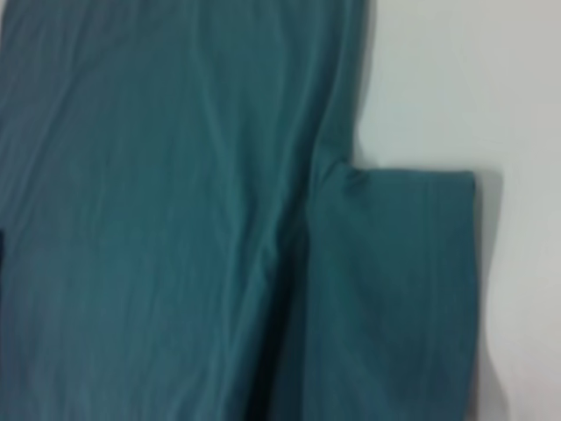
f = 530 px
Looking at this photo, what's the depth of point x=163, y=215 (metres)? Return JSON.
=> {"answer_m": 0.381}
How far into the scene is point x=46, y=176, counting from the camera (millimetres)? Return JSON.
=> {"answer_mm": 505}
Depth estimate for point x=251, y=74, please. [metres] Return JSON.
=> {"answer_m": 0.370}
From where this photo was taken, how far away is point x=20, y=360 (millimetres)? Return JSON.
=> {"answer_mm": 435}
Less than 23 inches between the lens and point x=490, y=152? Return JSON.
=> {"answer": true}
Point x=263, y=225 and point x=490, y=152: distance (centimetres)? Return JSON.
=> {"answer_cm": 13.3}
